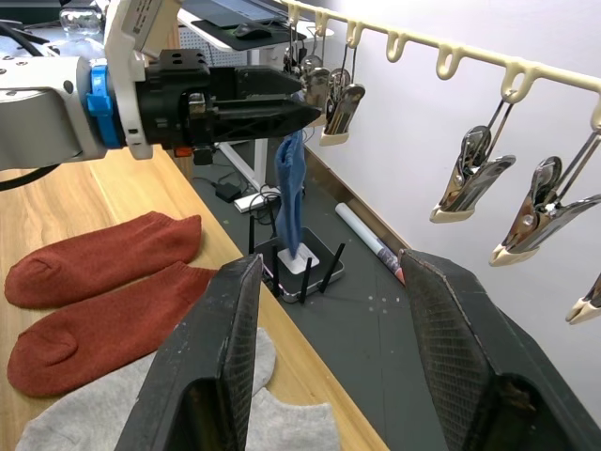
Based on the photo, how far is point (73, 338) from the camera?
316 mm

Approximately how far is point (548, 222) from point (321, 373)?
0.222 metres

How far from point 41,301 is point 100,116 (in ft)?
0.731

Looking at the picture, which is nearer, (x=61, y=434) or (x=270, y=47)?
(x=61, y=434)

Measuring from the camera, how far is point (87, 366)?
0.992ft

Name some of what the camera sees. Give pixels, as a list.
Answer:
- blue sock (289,187)

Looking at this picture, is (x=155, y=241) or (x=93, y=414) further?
(x=155, y=241)

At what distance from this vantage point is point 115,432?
0.266 metres

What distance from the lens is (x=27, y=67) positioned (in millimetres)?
211

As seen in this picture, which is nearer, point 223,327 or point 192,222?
point 223,327

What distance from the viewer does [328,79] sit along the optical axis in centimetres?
25.8

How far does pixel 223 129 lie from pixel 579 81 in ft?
0.618

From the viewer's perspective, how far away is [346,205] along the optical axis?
58.09 inches

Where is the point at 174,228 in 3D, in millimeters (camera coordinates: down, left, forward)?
(6, 146, 420)

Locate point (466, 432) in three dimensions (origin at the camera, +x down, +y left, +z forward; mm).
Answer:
(38, -30, 66)

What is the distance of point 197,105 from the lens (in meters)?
0.221

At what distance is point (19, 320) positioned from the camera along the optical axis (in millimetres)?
337

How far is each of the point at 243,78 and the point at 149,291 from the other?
0.228 m
